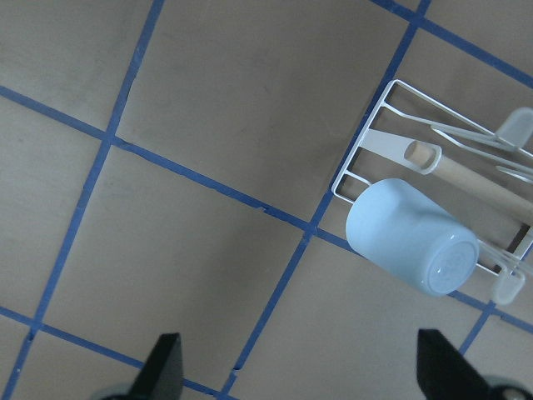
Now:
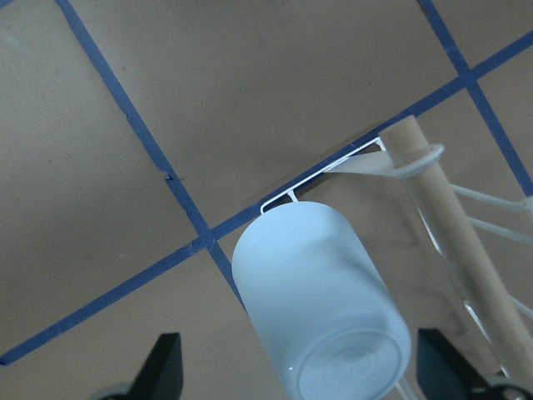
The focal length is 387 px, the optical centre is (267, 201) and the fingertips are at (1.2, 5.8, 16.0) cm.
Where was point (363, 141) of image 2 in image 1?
[371, 108]
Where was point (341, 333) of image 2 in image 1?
[440, 254]
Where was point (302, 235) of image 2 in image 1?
[385, 211]
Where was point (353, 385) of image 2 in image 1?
[457, 273]
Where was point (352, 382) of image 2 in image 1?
[456, 272]
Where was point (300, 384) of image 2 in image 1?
[431, 287]
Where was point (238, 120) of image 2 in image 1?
[284, 147]
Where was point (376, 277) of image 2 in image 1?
[440, 212]
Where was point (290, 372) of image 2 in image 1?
[423, 284]
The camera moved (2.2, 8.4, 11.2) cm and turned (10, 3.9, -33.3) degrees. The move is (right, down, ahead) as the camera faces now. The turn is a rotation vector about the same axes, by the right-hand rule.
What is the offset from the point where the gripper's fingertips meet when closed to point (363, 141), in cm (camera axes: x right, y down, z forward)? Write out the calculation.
Same point in image 1: (371, 108)
Lens distortion: small
Corrected for the turn = (371, 108) rotated by (-10, -3.9, 33.3) degrees = (357, 237)
Parallax in y = 237 - 141 = 96 px
Pixels from centre = 237 - 201 = 36 px
Depth = (focal length * move down - pixels from centre * move ahead) / parallax = (387 * 8.4 - 36 * 11.2) / 96 = (3250.8 - 403.2) / 96 = 2847.6 / 96 = 29.7 cm
Right of the camera = (x - centre x) * depth / focal length = (363 - 267) * 29.7 / 387 = 7.4 cm
Down from the camera = (y - centre y) * depth / focal length = (141 - 201) * 29.7 / 387 = -4.6 cm
Offset = (right, down, depth) - fingertips = (7.4, -4.6, 29.7) - (1.2, 5.8, 16.0) = (6.2, -10.4, 13.7) cm
Between the fingers? no
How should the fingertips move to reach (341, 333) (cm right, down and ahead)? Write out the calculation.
Same point in image 1: (440, 254)
Lens distortion: small
Corrected for the turn = (440, 254) rotated by (-10, -3.9, 33.3) degrees = (342, 403)
Parallax in y = 403 - 333 = 70 px
Pixels from centre = 403 - 201 = 202 px
Depth = (focal length * move down - pixels from centre * move ahead) / parallax = (387 * 8.4 - 202 * 11.2) / 70 = (3250.8 - 2262.4) / 70 = 988.4 / 70 = 14.1 cm
Right of the camera = (x - centre x) * depth / focal length = (341 - 267) * 14.1 / 387 = 2.7 cm
Down from the camera = (y - centre y) * depth / focal length = (333 - 201) * 14.1 / 387 = 4.8 cm
Offset = (right, down, depth) - fingertips = (2.7, 4.8, 14.1) - (1.2, 5.8, 16.0) = (1.5, -1.0, -1.9) cm
Between the fingers? maybe
